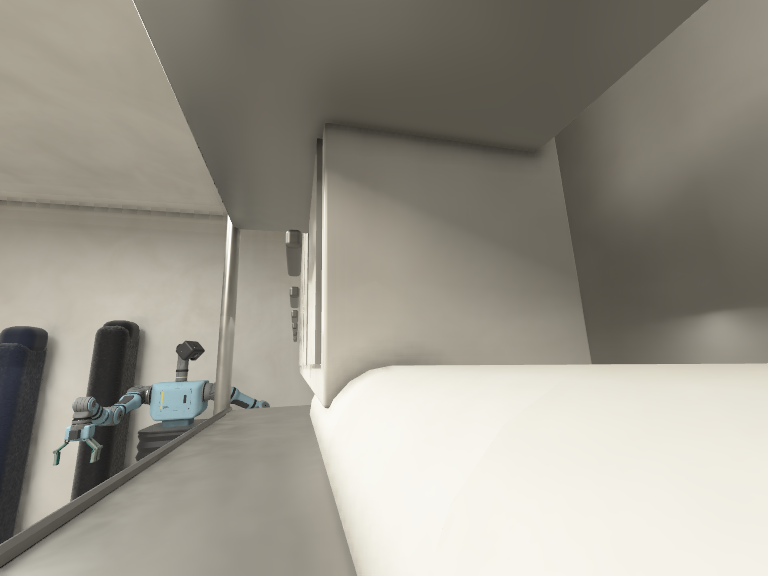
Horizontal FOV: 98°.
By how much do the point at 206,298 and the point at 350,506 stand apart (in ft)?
9.04

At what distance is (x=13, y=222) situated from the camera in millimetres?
2372

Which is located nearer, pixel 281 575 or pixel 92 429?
pixel 281 575

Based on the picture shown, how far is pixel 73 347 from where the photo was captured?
229.8cm

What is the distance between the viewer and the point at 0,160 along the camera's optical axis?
1.95 metres

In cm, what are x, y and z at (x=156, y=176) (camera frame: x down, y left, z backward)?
(-71.8, 146.4, -216.1)

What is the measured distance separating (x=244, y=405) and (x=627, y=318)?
6.717 feet

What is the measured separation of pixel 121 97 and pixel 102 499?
192.8cm

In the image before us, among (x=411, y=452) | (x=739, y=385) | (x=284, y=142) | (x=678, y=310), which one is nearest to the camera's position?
(x=739, y=385)

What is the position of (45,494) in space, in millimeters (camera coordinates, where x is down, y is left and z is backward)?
(1289, 2113, -2096)

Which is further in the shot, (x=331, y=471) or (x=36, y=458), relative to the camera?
(x=36, y=458)

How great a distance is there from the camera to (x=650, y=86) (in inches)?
29.03

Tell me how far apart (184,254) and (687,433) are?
302.1cm

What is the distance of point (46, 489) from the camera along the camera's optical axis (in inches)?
82.78

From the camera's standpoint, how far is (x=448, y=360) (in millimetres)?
425

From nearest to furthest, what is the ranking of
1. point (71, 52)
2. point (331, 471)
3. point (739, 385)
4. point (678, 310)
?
point (739, 385) < point (331, 471) < point (678, 310) < point (71, 52)

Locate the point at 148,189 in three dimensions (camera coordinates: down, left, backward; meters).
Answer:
(-0.678, 1.622, -2.313)

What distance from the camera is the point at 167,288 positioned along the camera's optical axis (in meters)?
2.52

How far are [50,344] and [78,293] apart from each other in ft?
1.22

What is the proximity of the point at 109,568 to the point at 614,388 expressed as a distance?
21.7 centimetres

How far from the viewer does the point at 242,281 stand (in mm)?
2669

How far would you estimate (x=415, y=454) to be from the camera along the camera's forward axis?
0.427 ft
